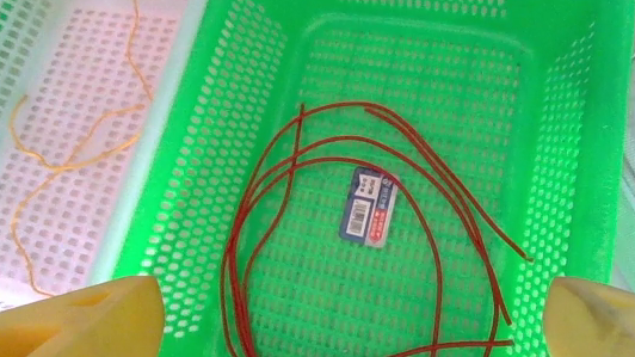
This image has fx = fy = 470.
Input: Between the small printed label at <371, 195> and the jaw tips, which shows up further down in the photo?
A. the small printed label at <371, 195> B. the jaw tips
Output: B.
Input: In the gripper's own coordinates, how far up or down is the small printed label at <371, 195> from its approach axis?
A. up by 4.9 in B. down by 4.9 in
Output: B.
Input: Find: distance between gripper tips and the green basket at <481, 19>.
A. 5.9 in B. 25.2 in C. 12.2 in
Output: C.
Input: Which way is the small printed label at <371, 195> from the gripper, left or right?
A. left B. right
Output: B.
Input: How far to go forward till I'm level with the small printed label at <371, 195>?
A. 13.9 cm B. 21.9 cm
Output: B.
